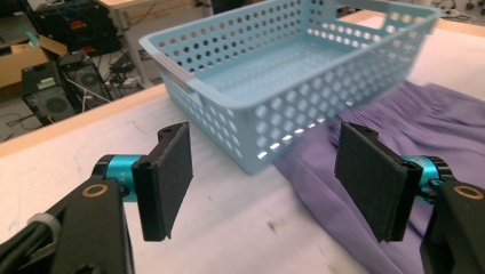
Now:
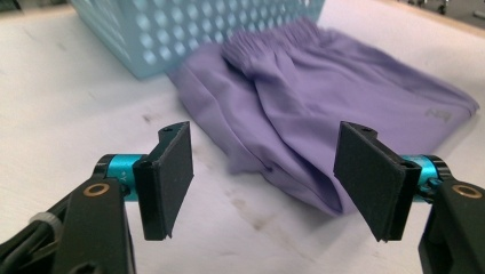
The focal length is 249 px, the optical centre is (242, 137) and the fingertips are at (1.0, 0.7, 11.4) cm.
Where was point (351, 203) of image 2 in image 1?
out of view
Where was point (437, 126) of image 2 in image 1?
out of view
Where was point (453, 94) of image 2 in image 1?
out of view
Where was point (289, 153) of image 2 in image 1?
out of view
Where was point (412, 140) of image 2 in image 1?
out of view
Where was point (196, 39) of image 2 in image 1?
[302, 127]
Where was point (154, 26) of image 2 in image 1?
[269, 127]
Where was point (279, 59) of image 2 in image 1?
[401, 144]
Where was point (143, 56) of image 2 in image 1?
[256, 154]
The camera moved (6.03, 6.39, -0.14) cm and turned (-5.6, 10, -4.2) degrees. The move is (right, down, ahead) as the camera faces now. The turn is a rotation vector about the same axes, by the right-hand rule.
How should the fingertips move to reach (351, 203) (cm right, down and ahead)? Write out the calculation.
In image 1: out of view, so can't triangulate
Depth: about 13.9 cm
Right of the camera = (x - centre x) * depth / focal length = (351 - 242) * 13.9 / 249 = 6.1 cm
Down from the camera = (y - centre y) * depth / focal length = (203 - 137) * 13.9 / 249 = 3.7 cm
From the fingertips = (right, down, depth) - fingertips = (6.1, 3.7, 13.9) - (1.0, 0.7, 11.4) = (5.1, 3.0, 2.5) cm
Between the fingers? no
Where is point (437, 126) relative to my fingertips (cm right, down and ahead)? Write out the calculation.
In image 1: out of view, so can't triangulate
Depth: about 21.1 cm
Right of the camera: about 16.7 cm
Down from the camera: about -0.9 cm
From the fingertips = (right, down, depth) - fingertips = (16.7, -0.9, 21.1) - (1.0, 0.7, 11.4) = (15.7, -1.6, 9.7) cm
Between the fingers? no
